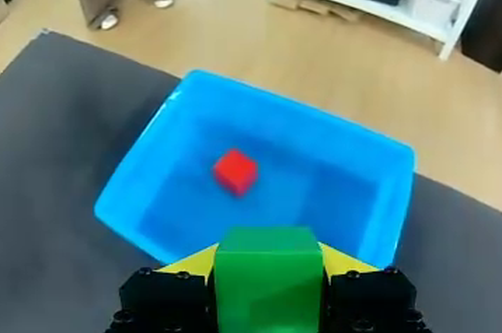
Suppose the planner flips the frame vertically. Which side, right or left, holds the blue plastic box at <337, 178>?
right

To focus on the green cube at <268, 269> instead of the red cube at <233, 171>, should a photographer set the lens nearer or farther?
nearer

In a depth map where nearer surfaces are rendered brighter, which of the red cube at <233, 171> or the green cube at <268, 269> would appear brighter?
the green cube

